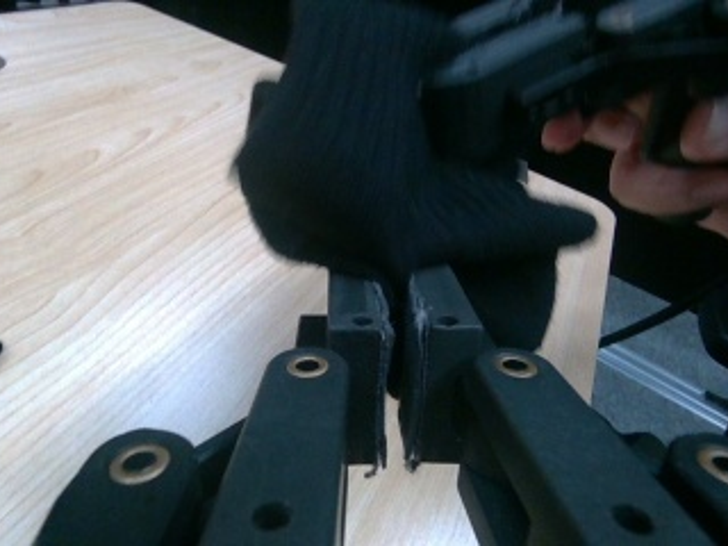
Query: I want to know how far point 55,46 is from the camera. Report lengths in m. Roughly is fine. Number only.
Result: 0.44
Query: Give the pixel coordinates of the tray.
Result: Not visible
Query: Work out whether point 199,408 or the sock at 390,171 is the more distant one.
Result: point 199,408
